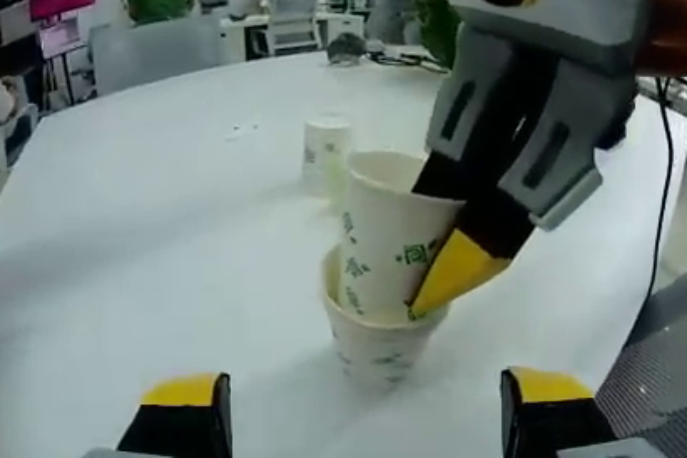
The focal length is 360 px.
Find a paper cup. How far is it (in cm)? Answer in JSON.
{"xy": [393, 231], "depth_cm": 14.9}
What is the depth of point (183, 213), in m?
0.386
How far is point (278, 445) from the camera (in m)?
0.190
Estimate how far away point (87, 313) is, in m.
0.252
